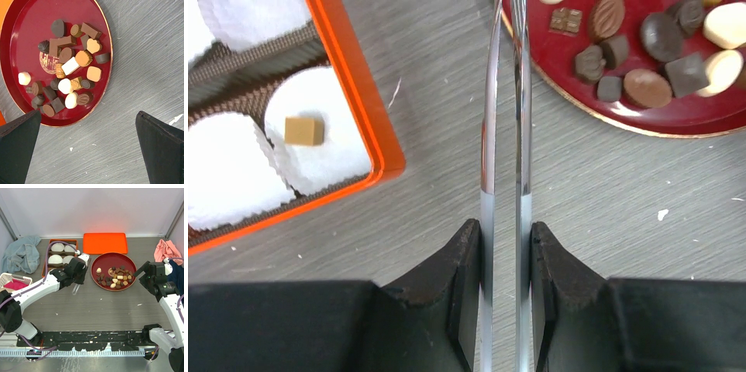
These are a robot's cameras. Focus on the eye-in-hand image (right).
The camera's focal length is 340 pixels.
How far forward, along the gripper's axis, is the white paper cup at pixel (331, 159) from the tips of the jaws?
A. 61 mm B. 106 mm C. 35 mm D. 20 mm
B

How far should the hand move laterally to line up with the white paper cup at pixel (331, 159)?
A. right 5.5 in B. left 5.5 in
B

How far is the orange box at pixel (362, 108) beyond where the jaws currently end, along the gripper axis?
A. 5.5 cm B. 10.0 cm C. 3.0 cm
B

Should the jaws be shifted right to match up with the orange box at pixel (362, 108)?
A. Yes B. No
B

